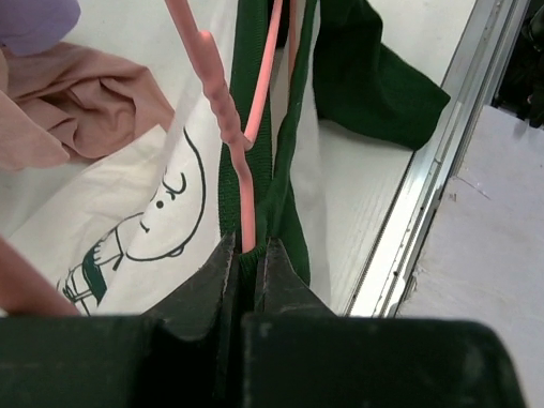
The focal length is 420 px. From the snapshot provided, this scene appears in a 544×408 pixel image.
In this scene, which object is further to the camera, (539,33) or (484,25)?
(484,25)

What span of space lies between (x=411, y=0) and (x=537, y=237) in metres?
0.291

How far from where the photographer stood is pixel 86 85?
1.374 ft

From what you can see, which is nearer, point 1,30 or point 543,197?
point 1,30

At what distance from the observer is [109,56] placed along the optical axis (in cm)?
43.4

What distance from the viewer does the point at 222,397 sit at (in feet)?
0.252

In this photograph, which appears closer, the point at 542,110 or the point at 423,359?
the point at 423,359

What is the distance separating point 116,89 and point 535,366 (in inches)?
18.97

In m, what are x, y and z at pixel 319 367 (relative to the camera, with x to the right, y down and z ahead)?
(0.004, 0.013, 0.033)

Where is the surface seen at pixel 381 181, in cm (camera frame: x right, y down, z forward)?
(11.0, -2.3, 42.2)

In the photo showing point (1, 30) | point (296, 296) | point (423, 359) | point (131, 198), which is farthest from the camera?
point (131, 198)

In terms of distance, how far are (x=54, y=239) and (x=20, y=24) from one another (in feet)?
0.636

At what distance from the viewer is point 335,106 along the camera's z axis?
1.360 feet

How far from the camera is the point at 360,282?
0.400m

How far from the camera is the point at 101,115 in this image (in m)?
0.425

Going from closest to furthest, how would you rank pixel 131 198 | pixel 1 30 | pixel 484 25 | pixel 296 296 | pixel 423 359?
pixel 423 359 < pixel 296 296 < pixel 1 30 < pixel 131 198 < pixel 484 25

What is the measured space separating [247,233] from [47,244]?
343 mm

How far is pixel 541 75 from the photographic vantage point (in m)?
0.446

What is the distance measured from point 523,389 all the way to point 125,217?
397 millimetres

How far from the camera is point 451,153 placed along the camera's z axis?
0.432m

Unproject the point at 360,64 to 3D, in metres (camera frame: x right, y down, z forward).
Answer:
(0.084, -0.132, 0.396)

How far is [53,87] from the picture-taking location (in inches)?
16.01

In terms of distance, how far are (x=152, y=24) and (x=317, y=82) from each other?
8.04 inches
